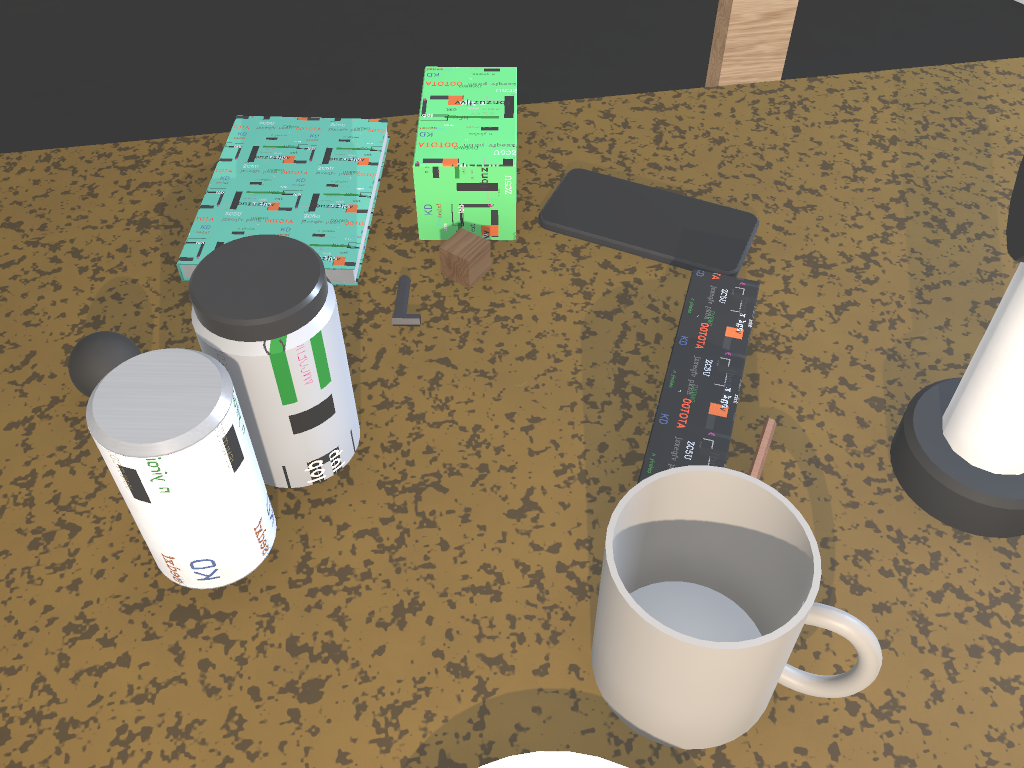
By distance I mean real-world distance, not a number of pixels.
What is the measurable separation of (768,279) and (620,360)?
13.2cm

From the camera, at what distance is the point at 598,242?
708mm

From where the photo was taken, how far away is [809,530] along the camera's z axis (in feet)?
1.41

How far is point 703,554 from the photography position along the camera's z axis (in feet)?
1.65

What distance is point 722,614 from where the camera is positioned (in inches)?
20.12

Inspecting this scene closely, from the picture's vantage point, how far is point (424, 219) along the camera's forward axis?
2.297ft

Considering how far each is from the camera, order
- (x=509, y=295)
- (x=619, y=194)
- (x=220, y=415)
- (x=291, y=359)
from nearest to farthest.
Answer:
1. (x=220, y=415)
2. (x=291, y=359)
3. (x=509, y=295)
4. (x=619, y=194)

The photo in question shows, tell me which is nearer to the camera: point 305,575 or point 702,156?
point 305,575

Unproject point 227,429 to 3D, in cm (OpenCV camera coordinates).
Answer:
(-13.1, 2.1, 45.7)

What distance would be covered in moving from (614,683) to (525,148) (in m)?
0.46

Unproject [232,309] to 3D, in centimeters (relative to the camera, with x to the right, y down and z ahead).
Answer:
(-13.3, -3.6, 47.4)

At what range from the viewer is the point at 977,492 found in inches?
20.66

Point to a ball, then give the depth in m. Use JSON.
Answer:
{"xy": [98, 358], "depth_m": 0.583}

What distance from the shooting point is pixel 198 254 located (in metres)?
0.68

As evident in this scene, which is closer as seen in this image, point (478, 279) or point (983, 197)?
point (478, 279)

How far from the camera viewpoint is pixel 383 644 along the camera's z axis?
504 millimetres

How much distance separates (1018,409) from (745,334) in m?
0.16

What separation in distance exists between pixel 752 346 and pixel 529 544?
8.26 inches

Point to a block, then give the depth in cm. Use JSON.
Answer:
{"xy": [465, 257], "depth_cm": 66.5}
